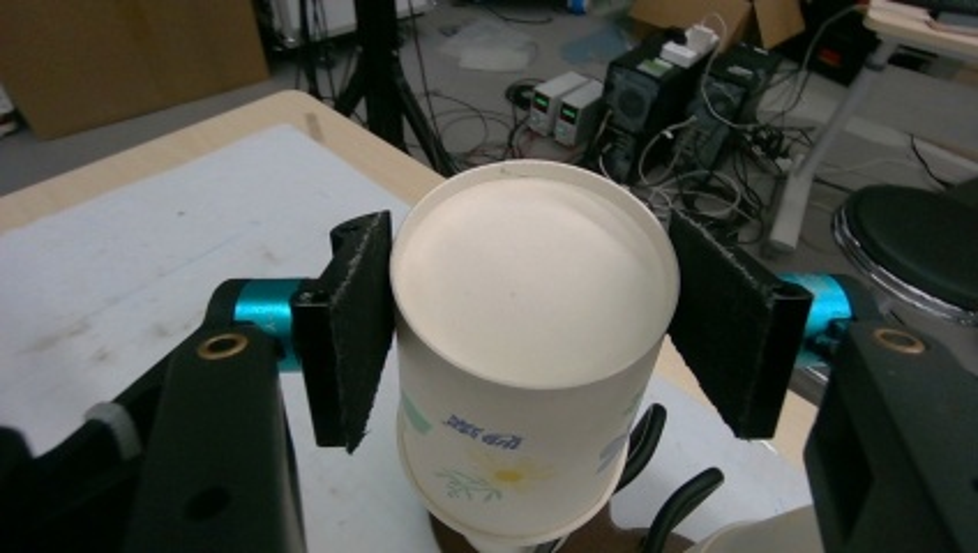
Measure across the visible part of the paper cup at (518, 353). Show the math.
Real size ≈ 4.8 cm
Edge pixels: (400, 353), (656, 353)
Apparent size = 656 - 400 = 256 px
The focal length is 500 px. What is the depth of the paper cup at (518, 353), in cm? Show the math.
Distance = focal length · real size / apparent size = 500 · 4.8 / 256 = 9.4 cm
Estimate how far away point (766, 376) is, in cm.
7.7
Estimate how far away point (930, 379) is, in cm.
6.1
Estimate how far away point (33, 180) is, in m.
1.410
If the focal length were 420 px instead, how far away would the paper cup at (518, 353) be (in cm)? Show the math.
Distance = focal length · real size / apparent size = 420 · 4.8 / 256 = 7.9 cm
